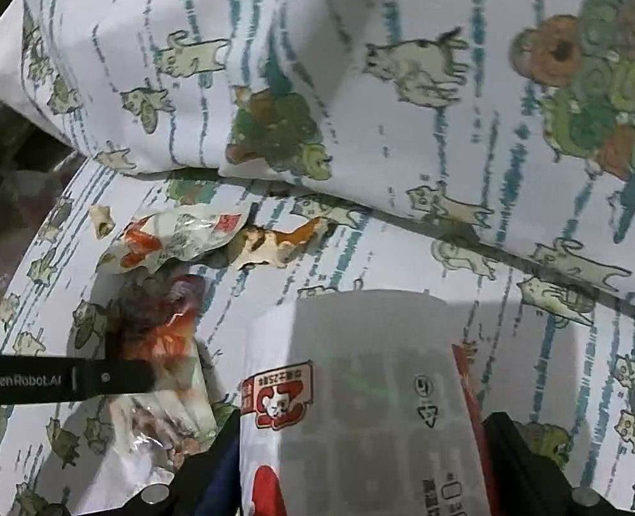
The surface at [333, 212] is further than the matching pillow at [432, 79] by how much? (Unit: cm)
13.7 centimetres

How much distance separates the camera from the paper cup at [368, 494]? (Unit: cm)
7.2 centimetres

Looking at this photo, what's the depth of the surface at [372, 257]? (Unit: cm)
24.5 centimetres

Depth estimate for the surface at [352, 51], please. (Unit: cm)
13.6 centimetres

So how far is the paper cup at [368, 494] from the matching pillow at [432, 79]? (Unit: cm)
13.5 centimetres

